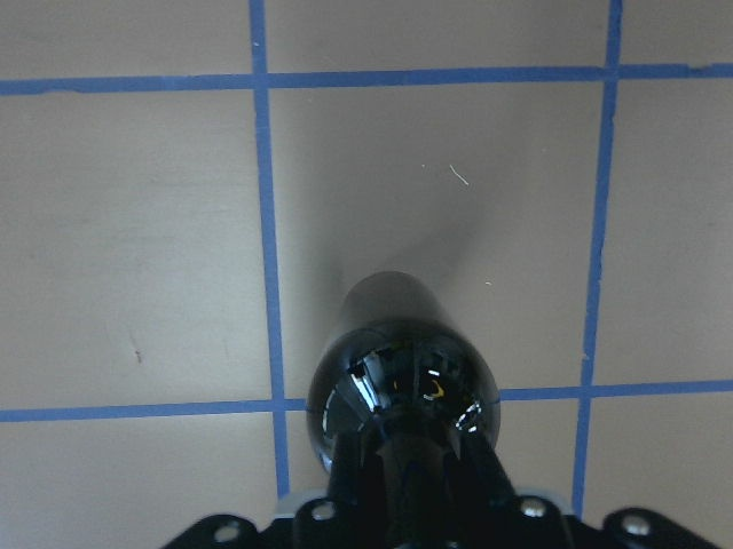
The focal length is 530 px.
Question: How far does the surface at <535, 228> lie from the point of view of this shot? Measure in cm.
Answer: 38.9

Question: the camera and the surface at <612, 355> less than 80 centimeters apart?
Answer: yes

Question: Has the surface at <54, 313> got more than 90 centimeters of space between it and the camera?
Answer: no

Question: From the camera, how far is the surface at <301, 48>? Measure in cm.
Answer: 35.5

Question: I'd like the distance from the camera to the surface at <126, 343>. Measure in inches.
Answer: 15.6

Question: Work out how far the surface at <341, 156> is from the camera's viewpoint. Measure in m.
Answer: 0.372

